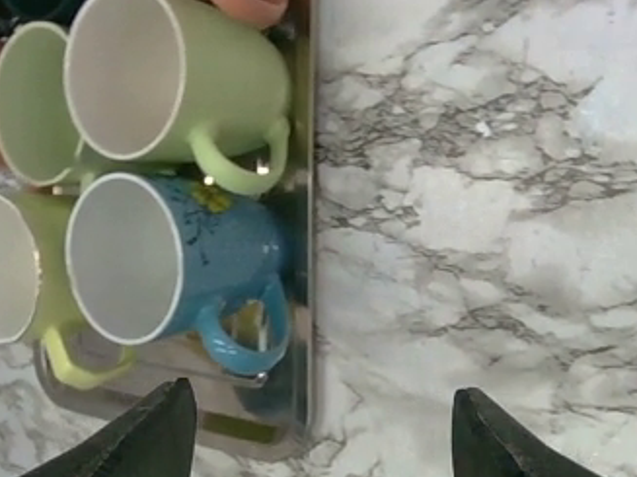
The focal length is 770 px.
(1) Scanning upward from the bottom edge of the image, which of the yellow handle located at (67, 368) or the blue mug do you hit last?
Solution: the blue mug
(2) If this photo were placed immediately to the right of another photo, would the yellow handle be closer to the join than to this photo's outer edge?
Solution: yes
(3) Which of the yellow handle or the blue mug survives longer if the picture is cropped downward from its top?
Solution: the yellow handle
